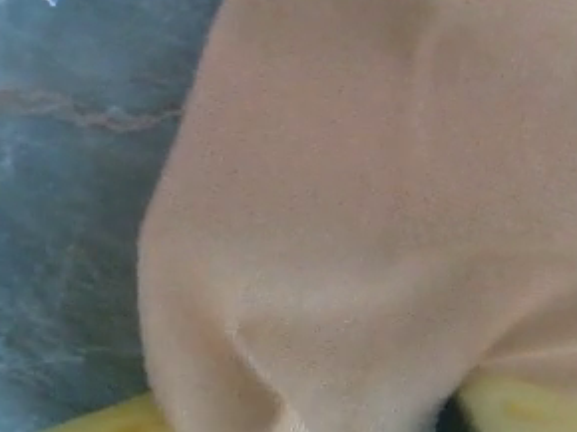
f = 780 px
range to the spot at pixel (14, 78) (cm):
7.2
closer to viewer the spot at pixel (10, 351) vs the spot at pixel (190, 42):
spot at pixel (190, 42)
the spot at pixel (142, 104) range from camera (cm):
7.3
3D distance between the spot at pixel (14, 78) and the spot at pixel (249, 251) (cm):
2.8
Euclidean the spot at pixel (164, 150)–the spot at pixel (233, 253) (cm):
1.2
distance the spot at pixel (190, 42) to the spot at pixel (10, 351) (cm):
4.4
